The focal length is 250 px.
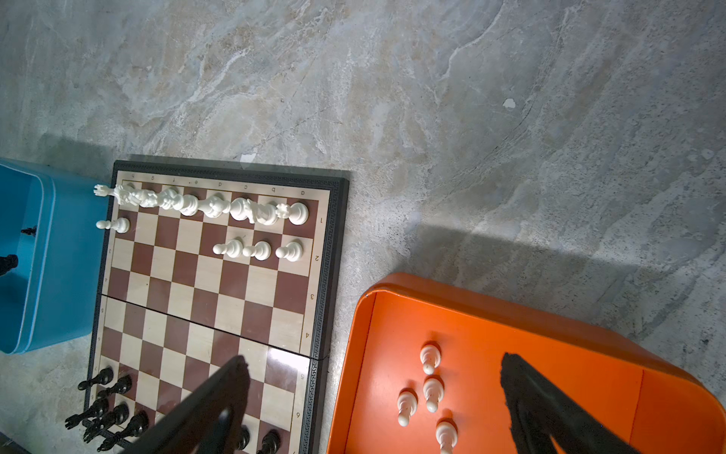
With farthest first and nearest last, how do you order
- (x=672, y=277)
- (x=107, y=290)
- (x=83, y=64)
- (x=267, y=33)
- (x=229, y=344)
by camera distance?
(x=83, y=64), (x=107, y=290), (x=267, y=33), (x=229, y=344), (x=672, y=277)

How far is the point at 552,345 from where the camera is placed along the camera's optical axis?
0.587 ft

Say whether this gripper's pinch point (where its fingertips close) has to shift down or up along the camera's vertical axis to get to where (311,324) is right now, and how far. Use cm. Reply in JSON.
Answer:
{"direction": "down", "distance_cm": 3.0}

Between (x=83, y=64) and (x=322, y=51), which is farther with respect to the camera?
(x=83, y=64)

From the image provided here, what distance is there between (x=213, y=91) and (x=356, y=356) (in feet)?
0.968

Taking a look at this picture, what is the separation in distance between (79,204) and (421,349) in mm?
389

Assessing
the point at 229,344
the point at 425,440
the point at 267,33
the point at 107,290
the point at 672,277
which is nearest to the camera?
the point at 672,277

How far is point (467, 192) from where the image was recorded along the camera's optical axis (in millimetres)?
202

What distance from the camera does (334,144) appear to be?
0.237m

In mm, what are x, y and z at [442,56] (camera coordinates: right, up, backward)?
(58, 130, -213)

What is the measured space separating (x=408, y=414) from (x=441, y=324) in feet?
0.212

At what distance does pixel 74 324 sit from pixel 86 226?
0.109m

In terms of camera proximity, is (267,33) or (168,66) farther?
(168,66)

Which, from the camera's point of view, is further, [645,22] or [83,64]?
[83,64]

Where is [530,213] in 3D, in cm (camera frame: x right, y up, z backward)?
(11.6, 0.7, -19.0)

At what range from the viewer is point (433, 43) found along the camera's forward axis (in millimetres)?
215

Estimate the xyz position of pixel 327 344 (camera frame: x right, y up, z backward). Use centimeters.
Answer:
(-3.9, -9.8, -22.1)

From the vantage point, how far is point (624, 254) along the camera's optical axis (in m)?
0.173

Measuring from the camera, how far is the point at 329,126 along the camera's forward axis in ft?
0.784

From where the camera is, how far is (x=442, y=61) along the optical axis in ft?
0.697

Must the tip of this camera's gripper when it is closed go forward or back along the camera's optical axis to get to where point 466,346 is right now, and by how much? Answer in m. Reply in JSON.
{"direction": "forward", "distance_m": 0.100}

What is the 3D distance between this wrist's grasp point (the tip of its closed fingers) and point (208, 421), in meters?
0.051

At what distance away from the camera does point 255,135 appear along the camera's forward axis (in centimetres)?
26.2

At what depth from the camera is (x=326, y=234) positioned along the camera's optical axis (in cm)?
21.9

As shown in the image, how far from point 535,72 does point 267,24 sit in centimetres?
25.7

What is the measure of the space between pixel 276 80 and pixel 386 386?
285 millimetres

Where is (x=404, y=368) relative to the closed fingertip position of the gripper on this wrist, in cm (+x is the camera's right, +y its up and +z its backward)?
(2.7, -5.9, -11.2)
